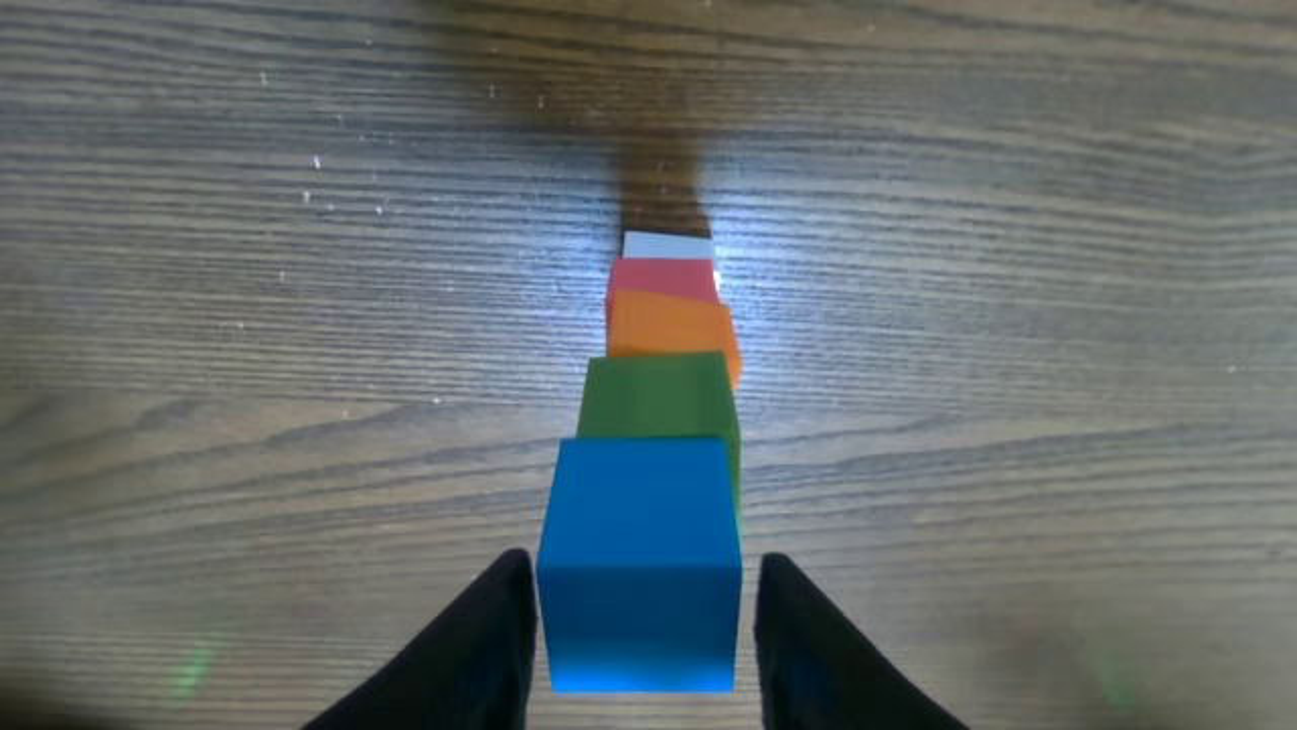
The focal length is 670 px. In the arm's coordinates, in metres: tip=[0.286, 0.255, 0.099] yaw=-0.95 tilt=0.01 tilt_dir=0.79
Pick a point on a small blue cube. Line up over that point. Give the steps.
Small blue cube: at (641, 556)
Spot straight below the gripper: (647, 575)
Gap right in the image ≈ -0.002 m
Gap up in the image ≈ 0.013 m
Image right, in the arm's axes = (cos(yaw), sin(yaw)) = (cos(-0.95), sin(-0.95)) = (0.582, -0.813)
Image up, in the arm's axes = (-sin(yaw), cos(yaw)) = (0.813, 0.582)
Move = gap right × image right + gap up × image up = -0.002 × (0.582, -0.813) + 0.013 × (0.813, 0.582) = (0.009, 0.009) m
New position = tip + move = (0.286, 0.255) + (0.009, 0.009) = (0.295, 0.264) m
Distance to move = √(0.009² + 0.009²) = 0.013 m
Lined up before the move (within 0.02 m)? 0.013 < 0.02, so yes
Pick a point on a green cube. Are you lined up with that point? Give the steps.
Green cube: at (655, 396)
Spot straight below the gripper: (647, 575)
Gap right in the image ≈ 0.000 m
Gap up in the image ≈ 0.016 m
Image right, in the arm's axes = (cos(yaw), sin(yaw)) = (cos(-0.95), sin(-0.95)) = (0.582, -0.813)
Image up, in the arm's axes = (-sin(yaw), cos(yaw)) = (0.813, 0.582)
Move = gap right × image right + gap up × image up = 0.000 × (0.582, -0.813) + 0.016 × (0.813, 0.582) = (0.013, 0.009) m
New position = tip + move = (0.286, 0.255) + (0.013, 0.009) = (0.299, 0.264) m
Distance to move = √(0.013² + 0.009²) = 0.016 m
Lined up (within 0.02 m)? 0.016 < 0.02, so yes
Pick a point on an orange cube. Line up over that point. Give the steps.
Orange cube: at (659, 323)
Spot straight below the gripper: (647, 575)
Gap right in the image ≈ 0.001 m
Gap up in the image ≈ 0.017 m
Image right, in the arm's axes = (cos(yaw), sin(yaw)) = (cos(-0.95), sin(-0.95)) = (0.582, -0.813)
Image up, in the arm's axes = (-sin(yaw), cos(yaw)) = (0.813, 0.582)
Move = gap right × image right + gap up × image up = 0.001 × (0.582, -0.813) + 0.017 × (0.813, 0.582) = (0.014, 0.009) m
New position = tip + move = (0.286, 0.255) + (0.014, 0.009) = (0.300, 0.264) m
Distance to move = √(0.014² + 0.009²) = 0.017 m
Lined up before the move (within 0.02 m)? 0.017 < 0.02, so yes
